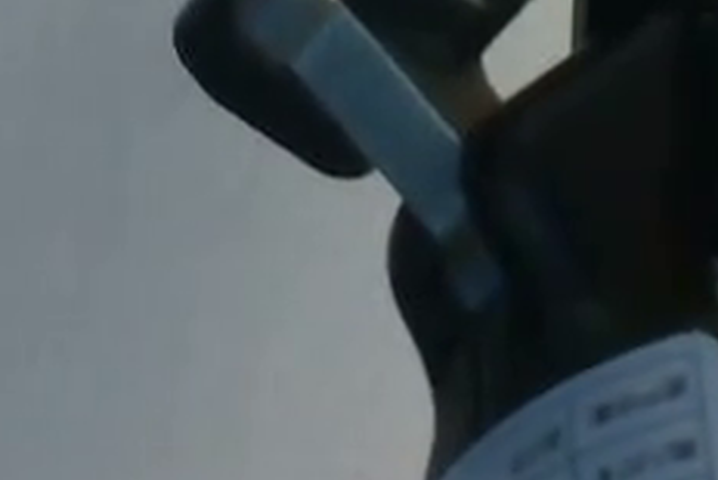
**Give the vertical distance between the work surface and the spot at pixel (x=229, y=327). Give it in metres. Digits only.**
0.00

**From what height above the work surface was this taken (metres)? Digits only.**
0.41

